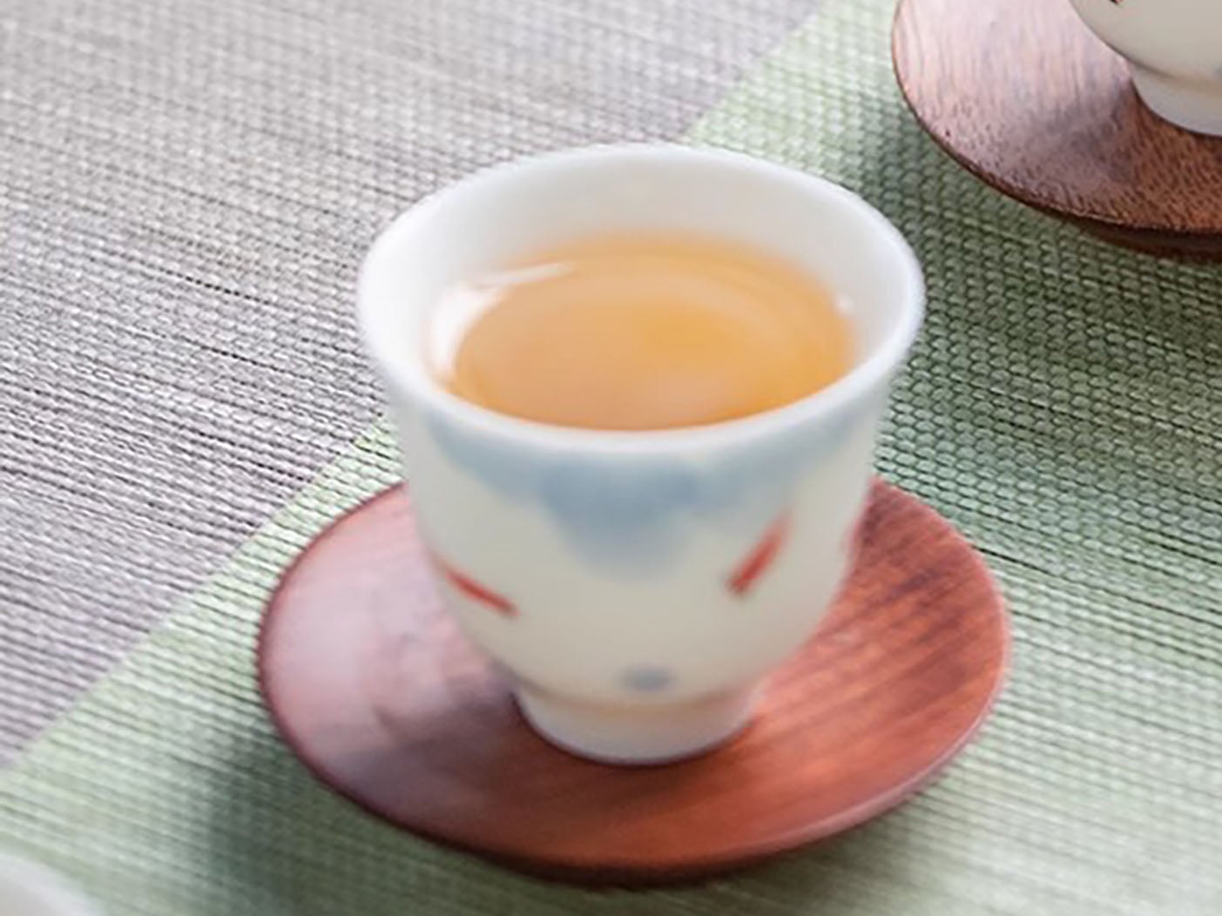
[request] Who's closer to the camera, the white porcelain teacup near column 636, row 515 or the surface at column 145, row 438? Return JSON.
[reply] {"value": "white porcelain teacup near column 636, row 515"}
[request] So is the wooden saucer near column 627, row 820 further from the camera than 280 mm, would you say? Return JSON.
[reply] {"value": true}
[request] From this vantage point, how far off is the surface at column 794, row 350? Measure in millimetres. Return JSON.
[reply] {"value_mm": 515}
